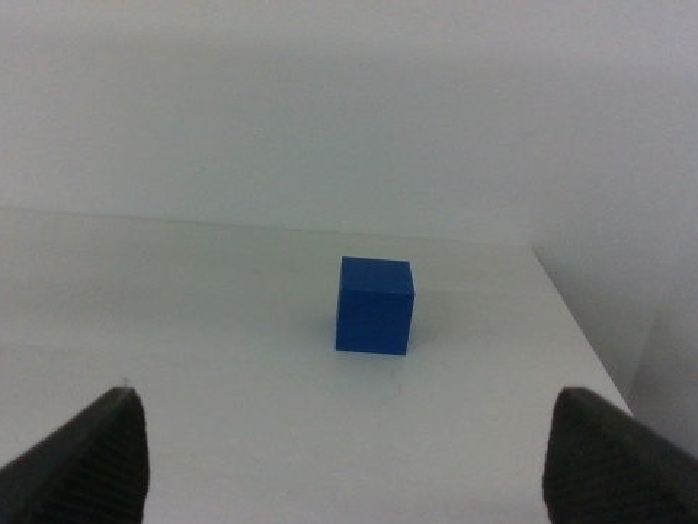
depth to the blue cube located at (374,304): 443 mm.
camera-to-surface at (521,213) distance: 655 mm.
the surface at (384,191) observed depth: 642 mm.
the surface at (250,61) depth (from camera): 583 mm.
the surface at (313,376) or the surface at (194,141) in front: The surface at (313,376).
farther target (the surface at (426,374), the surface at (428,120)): The surface at (428,120).
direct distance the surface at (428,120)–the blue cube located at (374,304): 239 mm.
